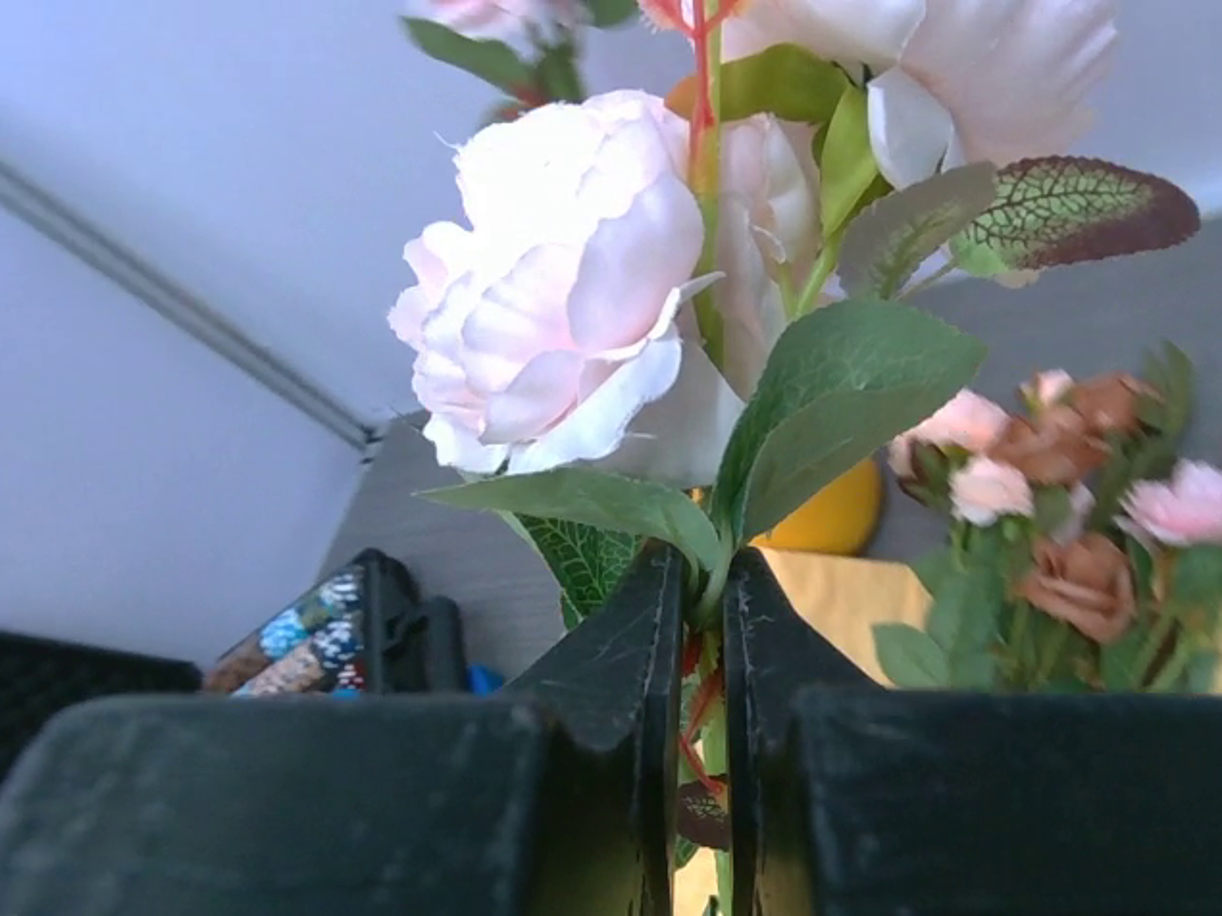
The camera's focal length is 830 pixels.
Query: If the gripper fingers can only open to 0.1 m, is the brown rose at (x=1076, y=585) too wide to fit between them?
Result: No.
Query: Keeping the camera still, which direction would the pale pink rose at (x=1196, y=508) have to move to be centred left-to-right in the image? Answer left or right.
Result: Left.
